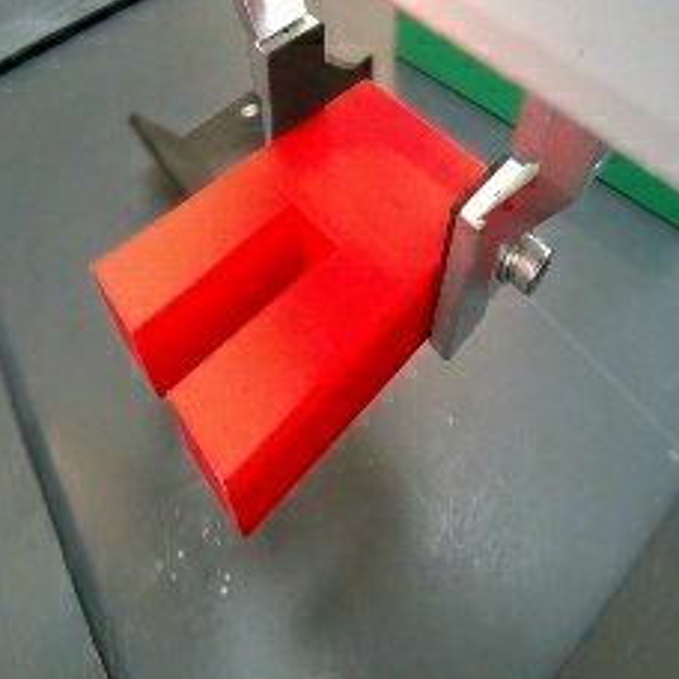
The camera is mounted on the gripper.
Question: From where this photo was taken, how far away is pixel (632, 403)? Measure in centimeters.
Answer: 23.6 cm

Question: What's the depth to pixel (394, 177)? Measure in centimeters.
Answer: 14.7 cm

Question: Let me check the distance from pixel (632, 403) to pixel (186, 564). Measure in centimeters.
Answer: 22.7 cm

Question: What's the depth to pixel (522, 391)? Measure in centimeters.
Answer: 24.2 cm

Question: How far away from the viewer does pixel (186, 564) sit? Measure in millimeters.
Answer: 213 mm

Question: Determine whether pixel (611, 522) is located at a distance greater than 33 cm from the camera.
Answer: no

